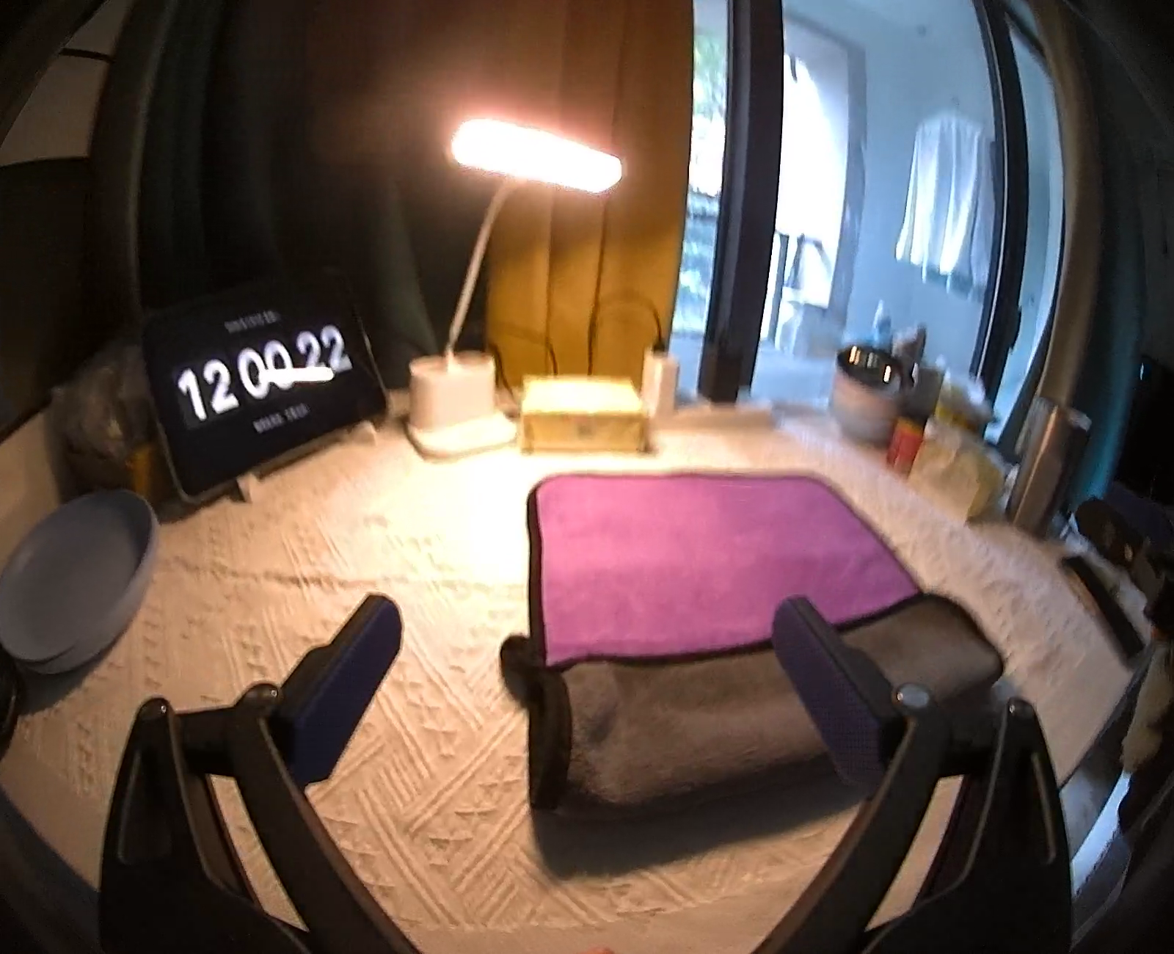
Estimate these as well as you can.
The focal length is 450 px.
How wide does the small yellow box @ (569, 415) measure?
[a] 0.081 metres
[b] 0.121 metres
b

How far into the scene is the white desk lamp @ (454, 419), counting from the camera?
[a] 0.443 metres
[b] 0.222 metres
a

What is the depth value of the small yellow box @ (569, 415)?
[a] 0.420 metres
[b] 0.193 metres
a

